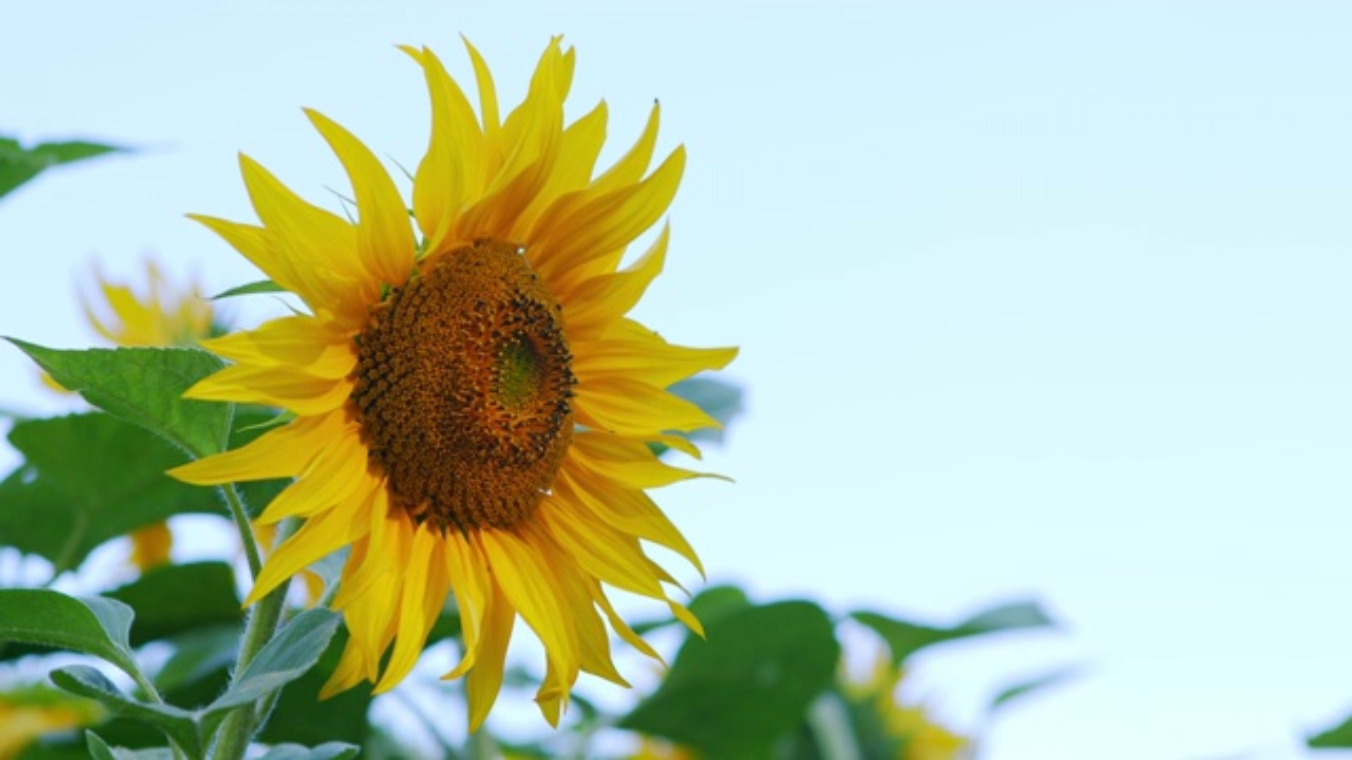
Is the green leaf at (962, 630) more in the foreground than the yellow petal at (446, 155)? No.
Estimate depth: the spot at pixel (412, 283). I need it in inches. 39.0
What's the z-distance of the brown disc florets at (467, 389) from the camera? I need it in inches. 39.3
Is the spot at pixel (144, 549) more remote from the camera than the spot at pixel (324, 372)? Yes.
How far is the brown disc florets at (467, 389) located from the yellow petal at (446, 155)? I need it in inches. 3.6
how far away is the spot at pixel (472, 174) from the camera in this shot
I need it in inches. 38.4
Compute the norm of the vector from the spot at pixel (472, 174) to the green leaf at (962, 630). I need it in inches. 28.3
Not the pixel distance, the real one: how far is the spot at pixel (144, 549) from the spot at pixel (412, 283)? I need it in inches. 21.6
